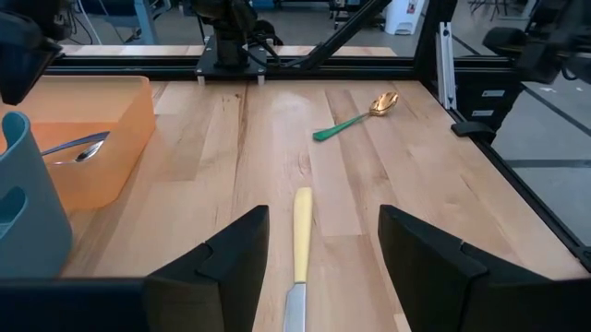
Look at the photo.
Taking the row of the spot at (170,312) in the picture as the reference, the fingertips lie above it.
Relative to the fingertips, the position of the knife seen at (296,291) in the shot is lower.
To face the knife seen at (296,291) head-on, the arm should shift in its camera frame down.
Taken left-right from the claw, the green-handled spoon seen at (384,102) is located 12.6 cm right.
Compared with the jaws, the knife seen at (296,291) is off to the left.
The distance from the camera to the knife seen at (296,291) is 24.6 cm.
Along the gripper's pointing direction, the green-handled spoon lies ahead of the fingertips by 38.6 cm.
